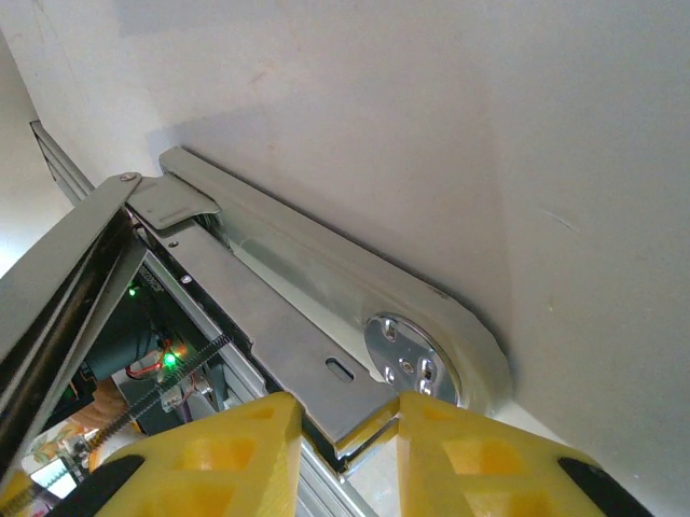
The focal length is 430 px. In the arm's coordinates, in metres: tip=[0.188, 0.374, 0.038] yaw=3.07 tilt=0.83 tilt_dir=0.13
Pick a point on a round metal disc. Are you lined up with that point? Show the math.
Round metal disc: pixel (408, 358)
Where the gripper would land if lowered vertically: (397, 370)
Offset right in the image ≈ 0.002 m
Offset up in the image ≈ 0.007 m
Image right, in the arm's axes = (cos(yaw), sin(yaw)) = (cos(3.07), sin(3.07)) = (-0.997, 0.072)
Image up, in the arm's axes = (-sin(yaw), cos(yaw)) = (-0.072, -0.997)
Move = offset right × image right + offset up × image up = 0.002 × (-0.997, 0.072) + 0.007 × (-0.072, -0.997) = (-0.002, -0.007) m
Target = tip + move = (0.188, 0.374) + (-0.002, -0.007) = (0.186, 0.367) m
Distance to move = √((-0.002)² + (-0.007)²) = 0.007 m
Lined up (within 0.02 m)? 0.007 < 0.02, so yes
